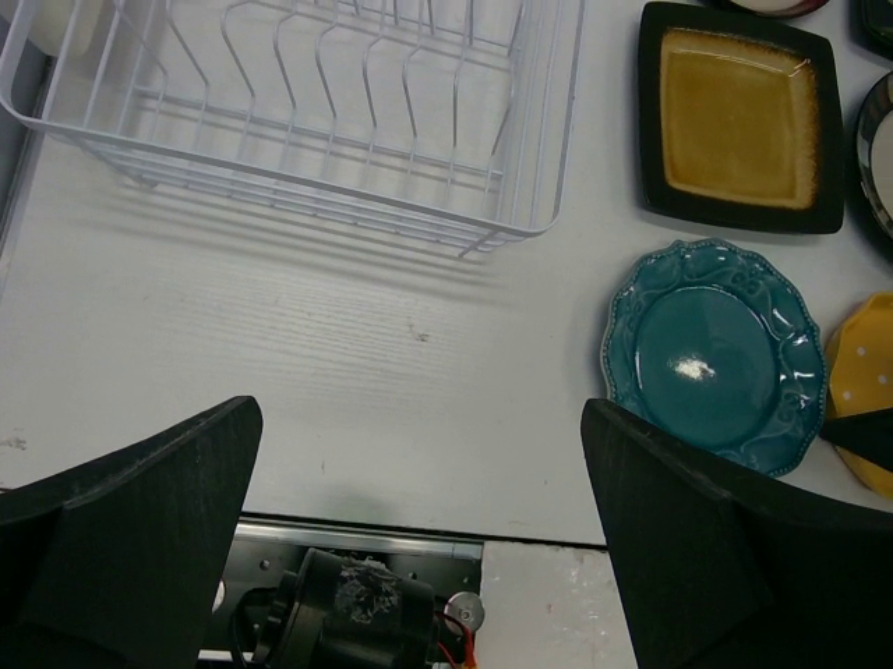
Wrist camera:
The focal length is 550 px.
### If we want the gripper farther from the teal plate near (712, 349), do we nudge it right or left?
Left

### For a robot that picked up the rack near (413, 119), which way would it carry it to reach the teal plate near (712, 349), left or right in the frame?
Right

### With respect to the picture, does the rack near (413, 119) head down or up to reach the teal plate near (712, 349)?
Down

